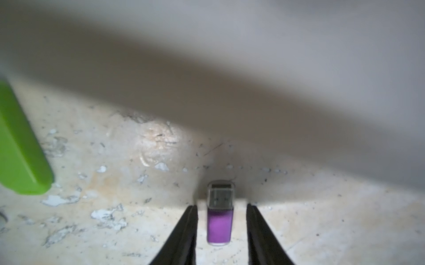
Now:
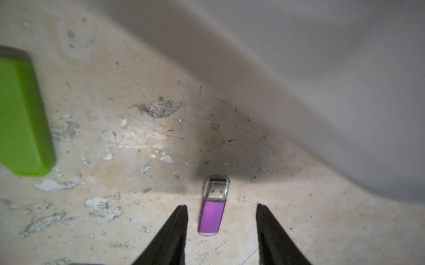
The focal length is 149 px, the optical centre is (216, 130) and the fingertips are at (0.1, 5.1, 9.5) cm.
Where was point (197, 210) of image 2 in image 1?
[204, 219]
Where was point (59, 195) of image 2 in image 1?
[66, 209]
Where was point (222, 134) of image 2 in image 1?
[218, 134]
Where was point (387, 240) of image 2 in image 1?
out of view
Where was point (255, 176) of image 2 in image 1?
[266, 179]
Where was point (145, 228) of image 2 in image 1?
[153, 238]
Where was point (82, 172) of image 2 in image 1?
[81, 186]
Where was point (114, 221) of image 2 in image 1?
[122, 232]
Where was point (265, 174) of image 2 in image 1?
[278, 175]
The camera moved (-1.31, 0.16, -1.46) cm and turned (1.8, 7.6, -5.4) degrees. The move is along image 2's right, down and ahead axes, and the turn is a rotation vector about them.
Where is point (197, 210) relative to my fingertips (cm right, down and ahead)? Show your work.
In image 1: (204, 219)
Lens distortion: small
Without the rotation = (204, 219) rotated by (-1.8, -7.6, 5.4) degrees = (174, 225)
Shift in x = 174 - 197 = -23 px
Pixels from centre = 174 - 216 = -42 px
Depth = (focal length × move right - pixels from centre × move ahead) / shift = (149 × (-1.31) - (-42) × (-1.46)) / (-23) = (-195.19 - 61.32) / (-23) = -256.51 / (-23) = 11.2 cm
Right of the camera ≈ -1.4 cm
Down from the camera ≈ 5.7 cm
From the fingertips = (right, down, depth) - fingertips = (-1.4, 5.7, 11.2) - (0.1, 5.1, 9.5) = (-1.5, 0.6, 1.7) cm
Would the fingertips close on that exact spot? maybe
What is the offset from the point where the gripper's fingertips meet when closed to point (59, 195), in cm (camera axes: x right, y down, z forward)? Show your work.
In image 1: (66, 209)
Lens distortion: small
Without the rotation = (66, 209) rotated by (-1.8, -7.6, 5.4) degrees = (7, 211)
Shift in x = 7 - 59 = -52 px
Pixels from centre = 7 - 216 = -209 px
Depth = (focal length × move right - pixels from centre × move ahead) / shift = (149 × (-1.31) - (-209) × (-1.46)) / (-52) = (-195.19 - 305.14) / (-52) = -500.33 / (-52) = 9.6 cm
Right of the camera ≈ -10.1 cm
Down from the camera ≈ 4.0 cm
From the fingertips = (right, down, depth) - fingertips = (-10.1, 4.0, 9.6) - (0.1, 5.1, 9.5) = (-10.2, -1.1, 0.1) cm
Would the fingertips close on that exact spot? no
